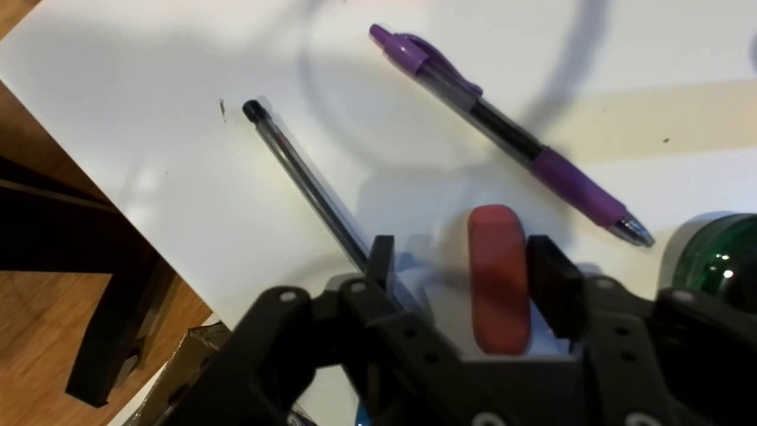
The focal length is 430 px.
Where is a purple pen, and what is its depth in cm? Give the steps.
Position in the image: (411, 52)
Edges: (377, 25), (650, 246)
Size in the image = sqrt((650 - 377)**2 + (246 - 25)**2) = 351 px
True size ~ 14.3 cm
Distance = focal length * true size / size in the image = 430 * 14.3 / 351 = 17.5 cm
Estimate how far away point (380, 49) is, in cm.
19.2
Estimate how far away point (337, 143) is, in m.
0.188
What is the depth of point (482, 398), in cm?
7.4
